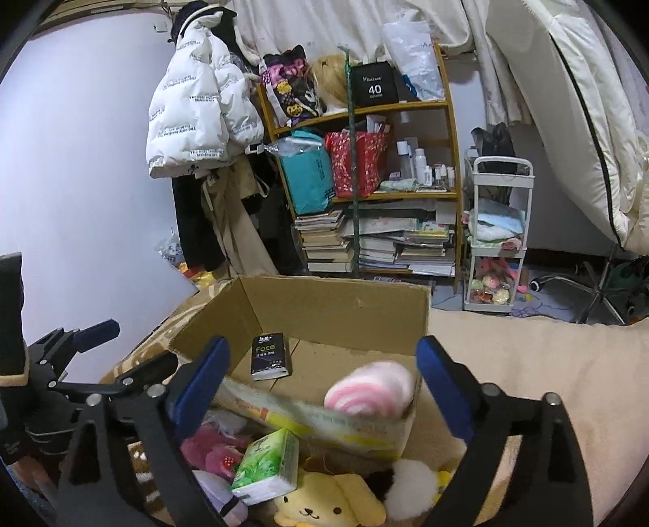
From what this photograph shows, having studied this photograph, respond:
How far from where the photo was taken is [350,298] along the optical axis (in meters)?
0.28

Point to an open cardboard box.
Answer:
(336, 307)

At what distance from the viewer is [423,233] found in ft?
2.98

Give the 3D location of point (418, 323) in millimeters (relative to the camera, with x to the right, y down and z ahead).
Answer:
(104, 60, 258)

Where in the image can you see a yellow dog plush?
(328,503)

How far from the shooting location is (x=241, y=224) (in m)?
1.06

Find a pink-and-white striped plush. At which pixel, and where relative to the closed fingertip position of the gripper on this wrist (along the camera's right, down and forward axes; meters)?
(371, 389), offset (0.040, 0.066, 0.064)

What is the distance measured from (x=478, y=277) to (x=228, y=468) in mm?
988

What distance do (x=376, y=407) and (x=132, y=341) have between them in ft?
4.32

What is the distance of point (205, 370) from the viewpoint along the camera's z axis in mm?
82

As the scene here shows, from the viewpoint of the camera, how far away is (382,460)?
18.5 cm

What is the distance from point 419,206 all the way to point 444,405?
94.2 cm

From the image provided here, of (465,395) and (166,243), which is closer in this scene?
(465,395)

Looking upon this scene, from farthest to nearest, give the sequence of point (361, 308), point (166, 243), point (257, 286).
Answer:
1. point (166, 243)
2. point (257, 286)
3. point (361, 308)

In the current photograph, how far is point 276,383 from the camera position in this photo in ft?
0.96

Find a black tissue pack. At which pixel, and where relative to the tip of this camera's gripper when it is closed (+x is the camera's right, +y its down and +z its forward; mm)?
(270,357), offset (-69, 76, 172)

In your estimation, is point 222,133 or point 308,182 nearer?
point 222,133

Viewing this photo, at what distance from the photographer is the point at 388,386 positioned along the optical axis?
0.19 meters

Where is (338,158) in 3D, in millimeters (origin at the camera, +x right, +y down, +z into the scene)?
(53, -407, 860)

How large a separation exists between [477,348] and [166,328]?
603 millimetres

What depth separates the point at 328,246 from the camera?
106.7 centimetres

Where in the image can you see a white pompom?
[412, 490]

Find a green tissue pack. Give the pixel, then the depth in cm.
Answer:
[269, 465], 14.8 cm
